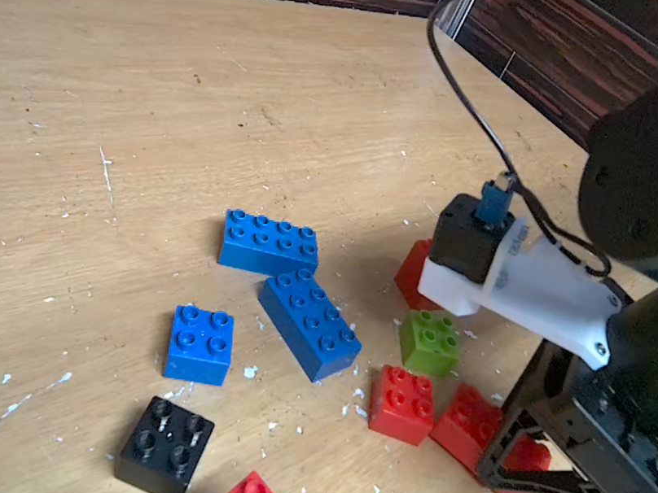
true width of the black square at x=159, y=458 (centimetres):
3.1
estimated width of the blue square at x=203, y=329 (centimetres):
3.2
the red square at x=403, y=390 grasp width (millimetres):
35
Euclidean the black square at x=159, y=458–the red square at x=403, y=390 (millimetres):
139
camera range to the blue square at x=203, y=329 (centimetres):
28.5
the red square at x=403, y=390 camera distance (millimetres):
310
